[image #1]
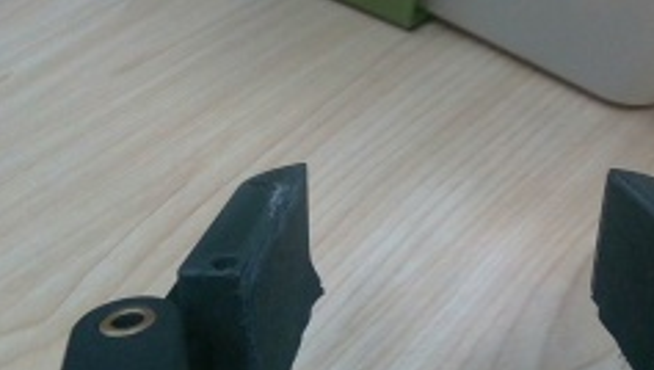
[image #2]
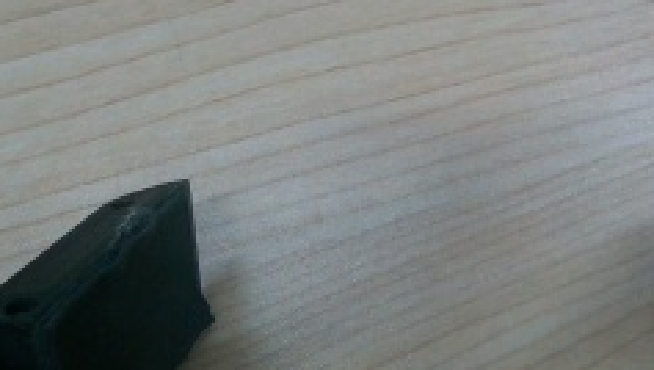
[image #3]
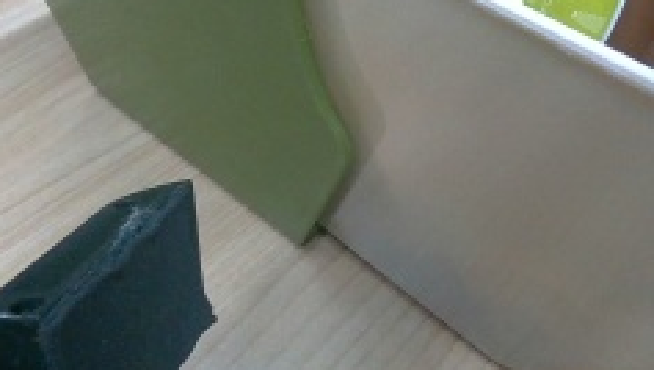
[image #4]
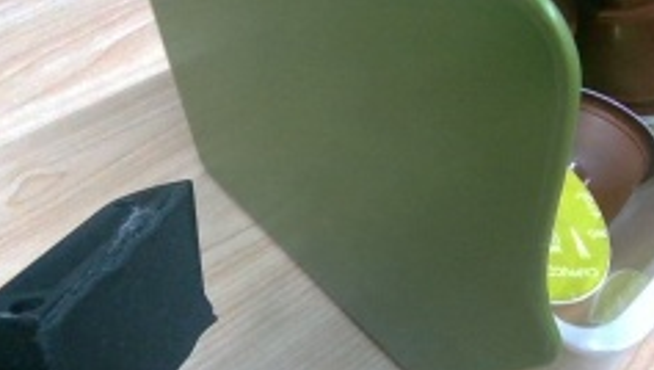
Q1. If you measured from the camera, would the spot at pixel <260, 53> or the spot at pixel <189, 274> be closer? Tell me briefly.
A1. The spot at pixel <189, 274> sits closer.

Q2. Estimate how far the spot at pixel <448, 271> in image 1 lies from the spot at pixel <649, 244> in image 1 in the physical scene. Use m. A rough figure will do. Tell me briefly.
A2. It comes to 0.08 m.

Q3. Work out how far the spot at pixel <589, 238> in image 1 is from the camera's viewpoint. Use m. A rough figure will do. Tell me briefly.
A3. Somewhere near 0.15 m.

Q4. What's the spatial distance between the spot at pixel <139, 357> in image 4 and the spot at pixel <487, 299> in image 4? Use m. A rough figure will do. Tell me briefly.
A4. The distance is about 0.06 m.

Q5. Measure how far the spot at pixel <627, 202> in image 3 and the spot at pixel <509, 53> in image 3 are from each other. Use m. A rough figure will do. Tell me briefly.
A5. Roughly 0.03 m.

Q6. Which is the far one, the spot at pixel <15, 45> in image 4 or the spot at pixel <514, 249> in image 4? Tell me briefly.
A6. The spot at pixel <15, 45> in image 4 is deeper.

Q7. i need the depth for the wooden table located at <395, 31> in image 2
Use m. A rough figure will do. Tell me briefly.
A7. 0.13 m or so.

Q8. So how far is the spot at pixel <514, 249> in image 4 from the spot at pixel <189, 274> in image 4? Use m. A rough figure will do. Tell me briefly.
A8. About 0.05 m apart.

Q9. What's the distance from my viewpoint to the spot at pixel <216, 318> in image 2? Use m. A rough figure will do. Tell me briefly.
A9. Depth: 0.10 m.

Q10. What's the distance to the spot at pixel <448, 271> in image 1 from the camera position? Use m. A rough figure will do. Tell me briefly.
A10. Looks like 0.16 m.

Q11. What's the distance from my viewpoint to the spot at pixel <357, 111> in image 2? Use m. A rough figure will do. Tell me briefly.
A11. That's 0.12 m.

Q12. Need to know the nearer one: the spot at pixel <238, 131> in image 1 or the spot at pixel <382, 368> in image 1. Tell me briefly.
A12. The spot at pixel <382, 368> in image 1 is nearer the lens.

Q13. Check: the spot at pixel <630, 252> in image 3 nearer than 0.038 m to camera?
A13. No.

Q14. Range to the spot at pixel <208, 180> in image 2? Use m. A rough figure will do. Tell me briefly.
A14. The depth is 0.12 m.

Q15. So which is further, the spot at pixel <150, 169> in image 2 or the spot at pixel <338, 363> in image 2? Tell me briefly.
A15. The farther one is the spot at pixel <150, 169> in image 2.

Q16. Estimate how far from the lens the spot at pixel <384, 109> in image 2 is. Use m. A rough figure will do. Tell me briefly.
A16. About 0.12 m from the camera.

